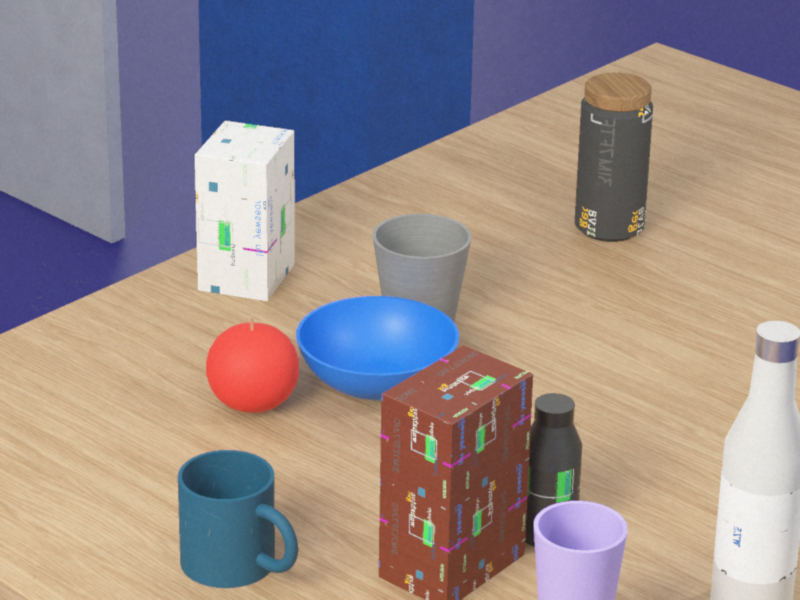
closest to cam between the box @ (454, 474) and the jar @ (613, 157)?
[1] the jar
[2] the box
2

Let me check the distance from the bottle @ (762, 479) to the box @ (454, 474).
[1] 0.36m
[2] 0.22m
2

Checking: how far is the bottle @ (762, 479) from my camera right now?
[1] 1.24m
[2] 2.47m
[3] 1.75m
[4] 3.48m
3

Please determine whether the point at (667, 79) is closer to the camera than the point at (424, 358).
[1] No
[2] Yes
1

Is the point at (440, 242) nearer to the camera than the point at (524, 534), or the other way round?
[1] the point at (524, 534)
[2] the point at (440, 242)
1

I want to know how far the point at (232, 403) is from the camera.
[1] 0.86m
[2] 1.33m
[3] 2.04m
3

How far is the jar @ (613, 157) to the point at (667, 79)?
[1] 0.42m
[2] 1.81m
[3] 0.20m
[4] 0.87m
1

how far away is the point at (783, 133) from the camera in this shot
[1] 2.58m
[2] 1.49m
1

